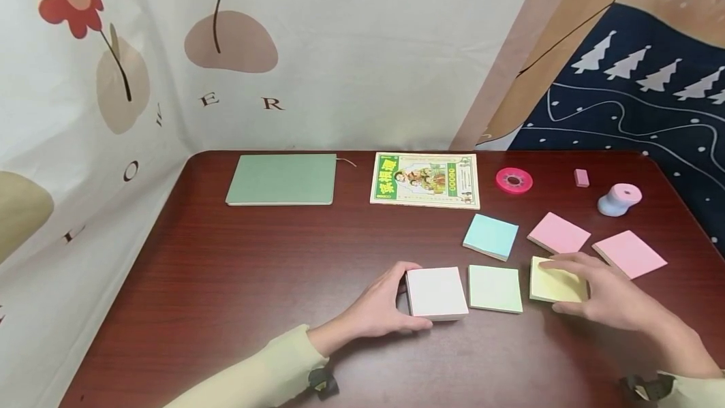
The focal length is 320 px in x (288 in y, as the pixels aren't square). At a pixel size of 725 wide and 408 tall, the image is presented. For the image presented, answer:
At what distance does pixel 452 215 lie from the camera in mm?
595

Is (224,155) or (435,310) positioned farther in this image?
(224,155)

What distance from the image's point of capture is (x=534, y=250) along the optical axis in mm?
544

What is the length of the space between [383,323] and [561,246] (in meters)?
0.346

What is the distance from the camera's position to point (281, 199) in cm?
62.6

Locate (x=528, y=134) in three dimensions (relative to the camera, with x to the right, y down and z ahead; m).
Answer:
(0.348, -0.161, 0.672)

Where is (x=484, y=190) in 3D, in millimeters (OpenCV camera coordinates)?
(238, -29, 629)

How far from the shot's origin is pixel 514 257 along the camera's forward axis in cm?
53.6

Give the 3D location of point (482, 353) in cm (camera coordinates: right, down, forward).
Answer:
(17.2, 23.9, 45.6)

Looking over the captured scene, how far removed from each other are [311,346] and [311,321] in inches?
4.59

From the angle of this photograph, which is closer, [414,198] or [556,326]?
[556,326]

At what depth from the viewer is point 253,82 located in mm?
570

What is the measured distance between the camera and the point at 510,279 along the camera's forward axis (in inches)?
20.12

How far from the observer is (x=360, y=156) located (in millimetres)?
702

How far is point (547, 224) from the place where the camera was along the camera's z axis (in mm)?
569

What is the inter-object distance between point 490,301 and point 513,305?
0.109 ft

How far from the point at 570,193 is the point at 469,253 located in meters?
0.260

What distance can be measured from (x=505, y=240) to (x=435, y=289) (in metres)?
0.183

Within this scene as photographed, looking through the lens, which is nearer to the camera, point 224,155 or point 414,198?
point 414,198

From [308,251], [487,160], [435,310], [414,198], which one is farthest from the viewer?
[487,160]

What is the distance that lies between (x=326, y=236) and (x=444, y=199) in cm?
23.8

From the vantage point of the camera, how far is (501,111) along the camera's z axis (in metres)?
0.611

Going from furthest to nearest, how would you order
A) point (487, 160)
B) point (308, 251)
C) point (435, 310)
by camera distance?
point (487, 160), point (308, 251), point (435, 310)
